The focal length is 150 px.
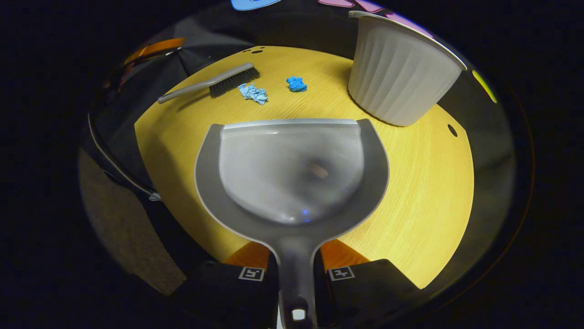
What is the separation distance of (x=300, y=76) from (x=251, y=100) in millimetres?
147

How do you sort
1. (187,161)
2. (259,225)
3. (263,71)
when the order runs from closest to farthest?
(259,225) → (187,161) → (263,71)

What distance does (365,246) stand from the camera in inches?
5.91

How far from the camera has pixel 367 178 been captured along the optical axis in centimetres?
15.4

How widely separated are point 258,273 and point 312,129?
0.17 metres

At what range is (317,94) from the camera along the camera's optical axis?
25.8 centimetres

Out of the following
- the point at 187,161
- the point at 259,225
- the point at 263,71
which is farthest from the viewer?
the point at 263,71

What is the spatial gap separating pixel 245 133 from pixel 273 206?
10.9cm

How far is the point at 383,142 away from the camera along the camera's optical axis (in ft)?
0.68

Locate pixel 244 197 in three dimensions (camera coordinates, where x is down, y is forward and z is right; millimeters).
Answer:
(37, 156, -55)

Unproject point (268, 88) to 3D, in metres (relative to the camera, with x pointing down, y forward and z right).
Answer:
(-0.195, 0.270, -0.054)

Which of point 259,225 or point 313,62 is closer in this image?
point 259,225

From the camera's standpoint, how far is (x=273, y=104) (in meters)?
0.25

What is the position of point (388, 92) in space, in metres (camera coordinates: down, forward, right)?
(-0.128, 0.153, 0.142)

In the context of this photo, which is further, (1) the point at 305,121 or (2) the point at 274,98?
(2) the point at 274,98

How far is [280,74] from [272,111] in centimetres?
16.5

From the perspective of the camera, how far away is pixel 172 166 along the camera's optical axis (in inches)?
8.05

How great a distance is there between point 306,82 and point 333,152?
226mm

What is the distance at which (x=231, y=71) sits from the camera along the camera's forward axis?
0.24m

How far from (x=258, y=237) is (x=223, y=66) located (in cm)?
59.5

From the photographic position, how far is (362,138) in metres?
0.17

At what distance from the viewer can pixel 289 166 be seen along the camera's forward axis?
17.0 centimetres

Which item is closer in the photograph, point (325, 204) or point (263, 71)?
point (325, 204)
